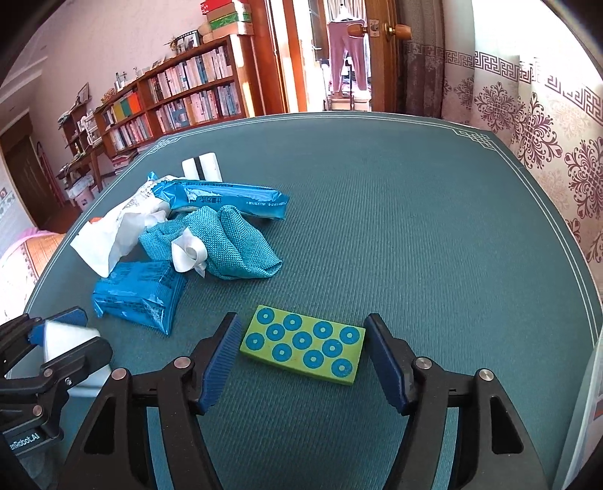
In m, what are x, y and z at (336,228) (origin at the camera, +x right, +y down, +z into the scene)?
(0.027, -0.020, 0.176)

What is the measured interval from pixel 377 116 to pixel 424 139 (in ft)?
0.37

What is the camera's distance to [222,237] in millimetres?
119

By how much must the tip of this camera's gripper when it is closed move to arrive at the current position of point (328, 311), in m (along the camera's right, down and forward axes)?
(0.014, -0.004, 0.005)

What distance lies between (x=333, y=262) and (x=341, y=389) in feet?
0.27

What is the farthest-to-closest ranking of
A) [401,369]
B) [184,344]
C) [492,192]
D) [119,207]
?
[492,192]
[119,207]
[184,344]
[401,369]

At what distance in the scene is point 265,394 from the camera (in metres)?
0.11

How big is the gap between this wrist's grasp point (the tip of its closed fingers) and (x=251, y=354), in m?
0.04

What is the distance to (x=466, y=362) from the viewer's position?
98mm

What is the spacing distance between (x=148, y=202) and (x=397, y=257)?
212mm

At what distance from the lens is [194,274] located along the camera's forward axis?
0.540ft

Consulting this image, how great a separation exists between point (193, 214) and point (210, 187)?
0.03m

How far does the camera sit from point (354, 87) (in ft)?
7.54

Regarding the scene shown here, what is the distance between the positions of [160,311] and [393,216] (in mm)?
188

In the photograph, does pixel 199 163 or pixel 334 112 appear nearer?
pixel 199 163

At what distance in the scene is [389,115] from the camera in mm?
347

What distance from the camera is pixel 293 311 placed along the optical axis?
0.448 ft

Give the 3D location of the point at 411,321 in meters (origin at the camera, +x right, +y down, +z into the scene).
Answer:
(0.064, 0.038, 0.121)

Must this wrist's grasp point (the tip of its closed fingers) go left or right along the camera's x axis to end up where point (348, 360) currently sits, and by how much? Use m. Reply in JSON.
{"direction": "right", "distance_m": 0.021}

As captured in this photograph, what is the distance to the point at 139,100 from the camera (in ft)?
3.68

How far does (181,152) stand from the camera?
354 mm

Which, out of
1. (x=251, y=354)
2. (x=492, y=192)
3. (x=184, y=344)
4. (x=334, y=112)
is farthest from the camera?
(x=334, y=112)

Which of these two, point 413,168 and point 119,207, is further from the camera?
point 413,168

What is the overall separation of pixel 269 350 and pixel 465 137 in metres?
0.42

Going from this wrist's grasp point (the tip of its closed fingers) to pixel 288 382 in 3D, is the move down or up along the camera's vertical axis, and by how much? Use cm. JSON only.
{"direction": "down", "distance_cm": 3.0}

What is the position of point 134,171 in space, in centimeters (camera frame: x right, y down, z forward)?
(-33.5, -16.9, 35.4)
